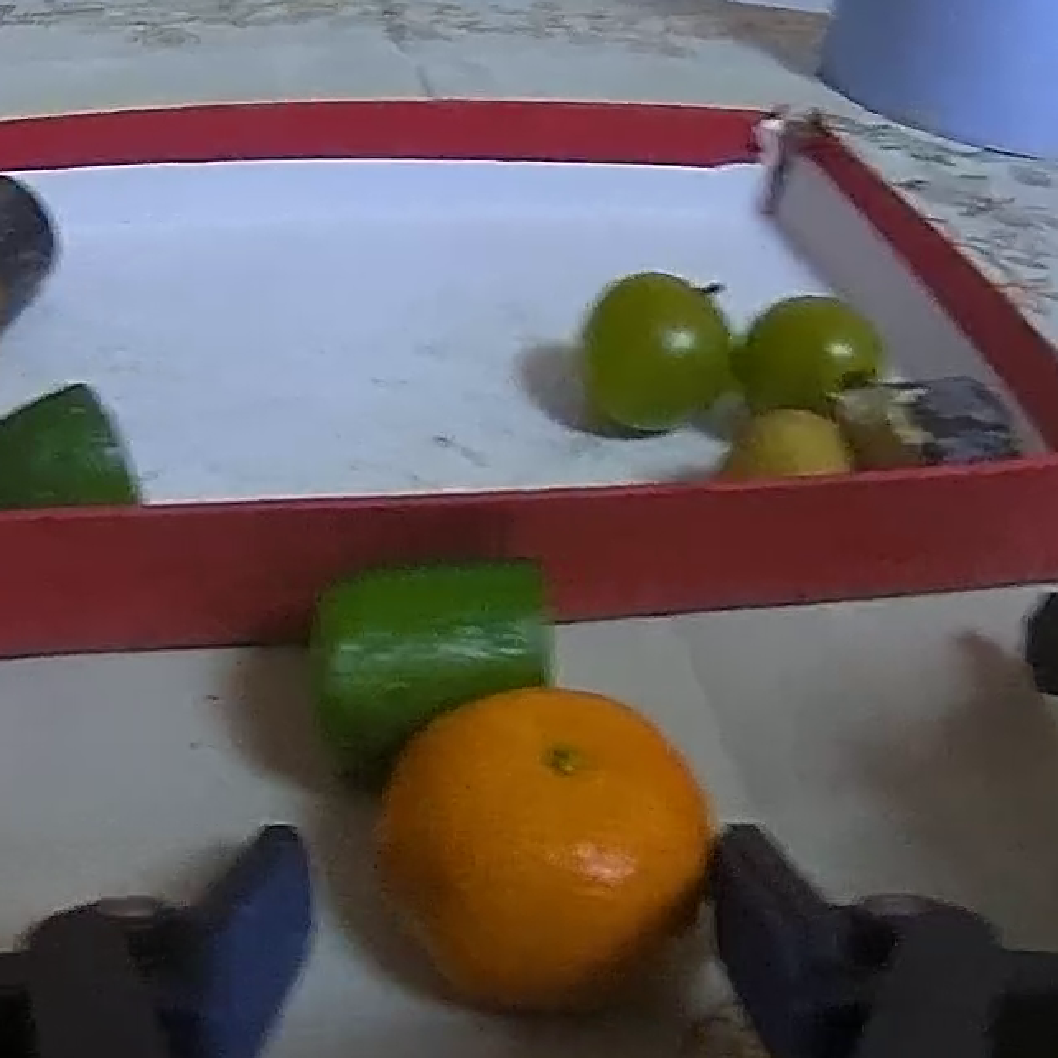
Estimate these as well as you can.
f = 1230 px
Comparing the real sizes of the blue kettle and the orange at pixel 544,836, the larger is the blue kettle.
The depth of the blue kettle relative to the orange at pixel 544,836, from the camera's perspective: farther.
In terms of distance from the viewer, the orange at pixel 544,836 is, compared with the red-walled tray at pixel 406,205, closer.
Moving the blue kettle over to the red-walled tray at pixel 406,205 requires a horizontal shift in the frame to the left.
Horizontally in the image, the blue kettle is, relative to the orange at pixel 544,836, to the right.
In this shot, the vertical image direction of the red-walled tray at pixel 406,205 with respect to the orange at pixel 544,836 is up.
